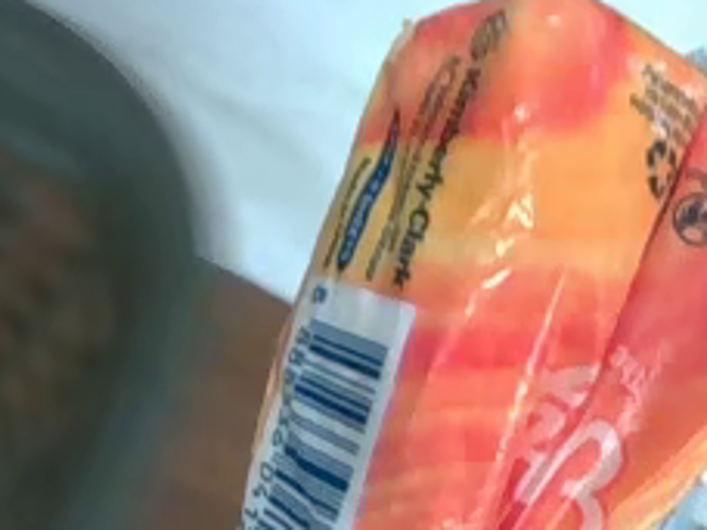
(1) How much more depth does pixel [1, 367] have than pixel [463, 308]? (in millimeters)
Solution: 272
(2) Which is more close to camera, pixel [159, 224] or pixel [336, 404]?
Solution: pixel [336, 404]
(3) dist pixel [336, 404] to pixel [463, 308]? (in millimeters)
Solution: 13
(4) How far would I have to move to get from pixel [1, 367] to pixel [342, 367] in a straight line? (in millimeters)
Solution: 295
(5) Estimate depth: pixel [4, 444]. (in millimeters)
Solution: 333
